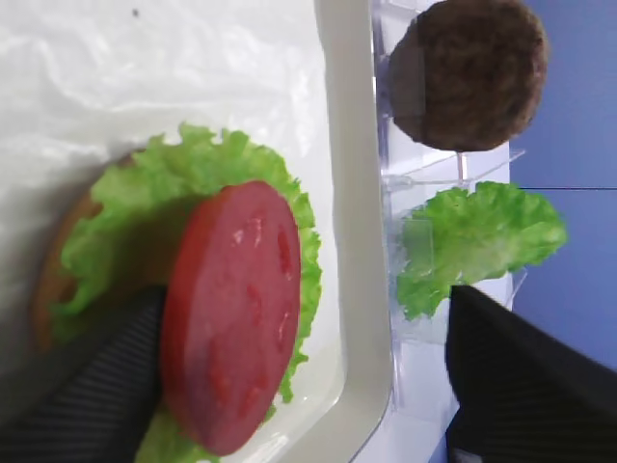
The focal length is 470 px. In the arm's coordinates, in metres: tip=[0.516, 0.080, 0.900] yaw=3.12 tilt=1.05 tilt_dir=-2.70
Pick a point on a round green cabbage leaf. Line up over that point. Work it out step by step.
Round green cabbage leaf: at (125, 193)
Going straight down, the gripper lands at: (249, 310)
Error right in the picture ≈ -0.022 m
Error up in the picture ≈ 0.033 m
Picture right, in the arm's axes = (cos(yaw), sin(yaw)) = (cos(3.12), sin(3.12)) = (-1.000, 0.022)
Picture up, in the arm's axes = (-sin(yaw), cos(yaw)) = (-0.022, -1.000)
Move = error right × picture right + error up × picture up = -0.022 × (-1.000, 0.022) + 0.033 × (-0.022, -1.000) = (0.021, -0.033) m
Goal = tip + move = (0.516, 0.080) + (0.021, -0.033) = (0.537, 0.047) m
Length of the move = √(0.021² + (-0.033)²) = 0.039 m
Already lined up (within 0.02 m)? 0.039 ≥ 0.02, so no
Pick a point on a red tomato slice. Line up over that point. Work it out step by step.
Red tomato slice: at (231, 318)
Going straight down, the gripper lands at: (249, 310)
Error right in the picture ≈ -0.009 m
Error up in the picture ≈ 0.000 m
Picture right, in the arm's axes = (cos(yaw), sin(yaw)) = (cos(3.12), sin(3.12)) = (-1.000, 0.022)
Picture up, in the arm's axes = (-sin(yaw), cos(yaw)) = (-0.022, -1.000)
Move = error right × picture right + error up × picture up = -0.009 × (-1.000, 0.022) + 0.000 × (-0.022, -1.000) = (0.009, 0.000) m
Goal = tip + move = (0.516, 0.080) + (0.009, 0.000) = (0.525, 0.080) m
Length of the move = √(0.009² + 0.000²) = 0.009 m
Already lined up (within 0.02 m)? 0.009 < 0.02, so yes
